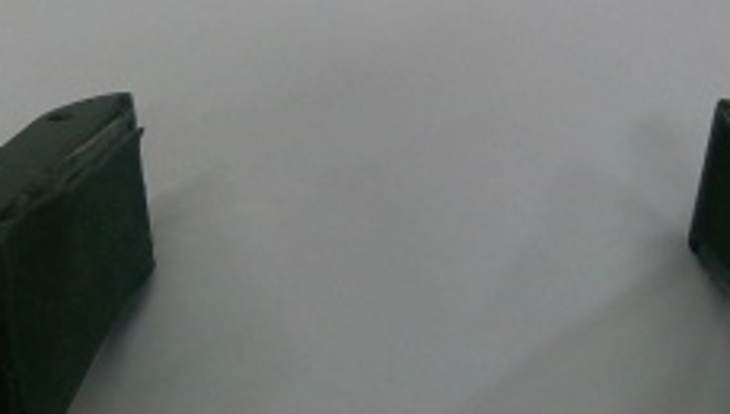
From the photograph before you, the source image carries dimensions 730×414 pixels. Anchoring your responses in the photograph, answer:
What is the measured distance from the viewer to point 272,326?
9.9 cm

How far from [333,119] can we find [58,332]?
5.8 cm

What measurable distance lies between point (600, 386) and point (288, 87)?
0.068m

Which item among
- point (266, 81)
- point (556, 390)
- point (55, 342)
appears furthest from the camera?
point (266, 81)

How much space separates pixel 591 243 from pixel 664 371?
0.067 feet

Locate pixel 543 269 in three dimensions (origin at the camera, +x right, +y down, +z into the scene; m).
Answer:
(0.027, 0.009, 0.103)

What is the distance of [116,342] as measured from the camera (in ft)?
0.320

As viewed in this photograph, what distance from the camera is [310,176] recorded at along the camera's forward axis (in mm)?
111

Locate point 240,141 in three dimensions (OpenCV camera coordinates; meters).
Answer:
(-0.020, -0.011, 0.114)

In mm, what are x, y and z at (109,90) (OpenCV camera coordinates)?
(-44, -20, 119)

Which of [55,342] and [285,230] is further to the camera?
[285,230]

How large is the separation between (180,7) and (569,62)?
73 millimetres

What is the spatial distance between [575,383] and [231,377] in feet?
0.153

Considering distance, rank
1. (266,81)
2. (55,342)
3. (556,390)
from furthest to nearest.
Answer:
(266,81) > (556,390) > (55,342)

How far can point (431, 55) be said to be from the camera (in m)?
0.123

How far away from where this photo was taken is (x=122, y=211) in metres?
0.085

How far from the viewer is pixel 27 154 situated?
0.246 feet

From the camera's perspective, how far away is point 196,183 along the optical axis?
110 mm

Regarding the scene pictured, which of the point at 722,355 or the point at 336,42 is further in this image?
the point at 336,42

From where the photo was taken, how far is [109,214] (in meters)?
0.082

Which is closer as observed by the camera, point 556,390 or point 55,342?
point 55,342

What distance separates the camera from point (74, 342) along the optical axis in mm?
76
